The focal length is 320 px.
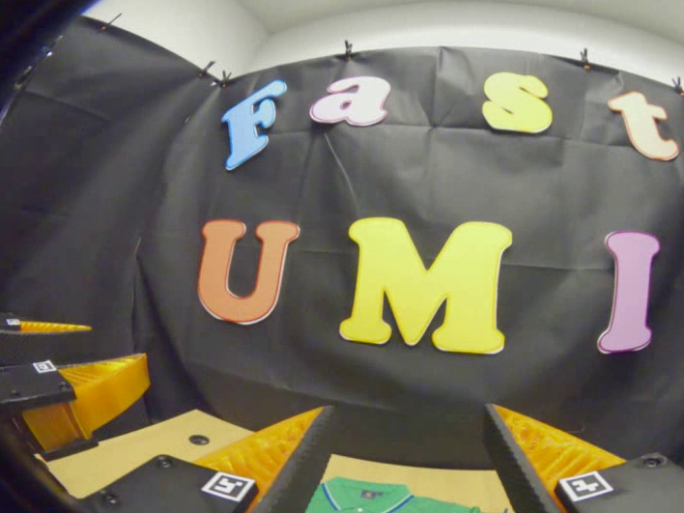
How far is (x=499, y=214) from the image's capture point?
59.9cm

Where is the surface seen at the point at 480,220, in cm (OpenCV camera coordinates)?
(29.3, -9.1, 61.1)

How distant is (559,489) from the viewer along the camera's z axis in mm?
44

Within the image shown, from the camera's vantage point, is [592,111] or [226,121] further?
[226,121]

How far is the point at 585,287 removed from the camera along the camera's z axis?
488mm

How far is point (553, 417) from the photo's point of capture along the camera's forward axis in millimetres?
465

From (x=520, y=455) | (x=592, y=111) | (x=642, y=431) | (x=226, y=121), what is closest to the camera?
(x=520, y=455)

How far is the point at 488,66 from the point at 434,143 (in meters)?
0.401

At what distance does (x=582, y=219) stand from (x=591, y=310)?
9.13 inches

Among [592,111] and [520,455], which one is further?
[592,111]

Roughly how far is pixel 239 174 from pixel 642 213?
1081 mm

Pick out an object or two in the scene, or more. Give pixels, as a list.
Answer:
- tabletop [107, 466]

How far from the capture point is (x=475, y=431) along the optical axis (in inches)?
20.57

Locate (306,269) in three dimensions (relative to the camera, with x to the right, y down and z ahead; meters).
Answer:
(-0.083, 0.032, 0.722)

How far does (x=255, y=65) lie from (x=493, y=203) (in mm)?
1226

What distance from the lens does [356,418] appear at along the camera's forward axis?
2.012 ft

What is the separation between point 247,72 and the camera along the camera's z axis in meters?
1.092

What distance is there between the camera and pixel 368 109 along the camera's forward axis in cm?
78.3
